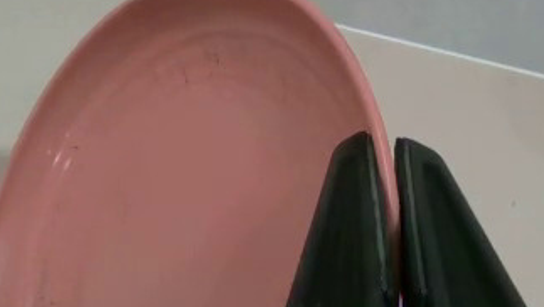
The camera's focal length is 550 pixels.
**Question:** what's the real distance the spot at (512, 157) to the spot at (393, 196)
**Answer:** 468mm

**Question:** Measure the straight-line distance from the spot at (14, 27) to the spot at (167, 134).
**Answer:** 532mm

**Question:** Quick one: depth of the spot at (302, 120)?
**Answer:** 153mm

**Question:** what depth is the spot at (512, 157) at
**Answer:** 521mm

